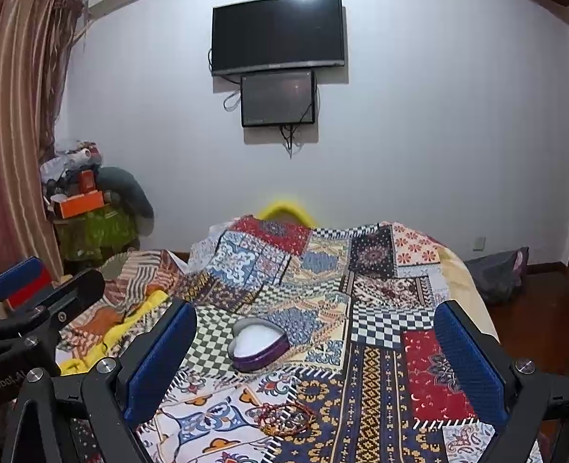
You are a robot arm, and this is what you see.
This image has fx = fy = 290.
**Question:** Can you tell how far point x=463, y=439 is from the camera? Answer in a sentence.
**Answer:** I'd say 218 mm.

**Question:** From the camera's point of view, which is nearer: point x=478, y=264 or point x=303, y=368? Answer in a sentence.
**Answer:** Point x=303, y=368 is the nearer one.

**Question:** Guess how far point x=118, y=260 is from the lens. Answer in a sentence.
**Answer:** It's 1206 mm away.

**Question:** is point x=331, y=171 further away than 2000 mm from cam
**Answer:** No

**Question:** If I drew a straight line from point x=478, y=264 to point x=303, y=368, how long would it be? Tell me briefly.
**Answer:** Best guess: 1508 mm.

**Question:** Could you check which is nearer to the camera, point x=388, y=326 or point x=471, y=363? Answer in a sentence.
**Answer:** It's point x=471, y=363.

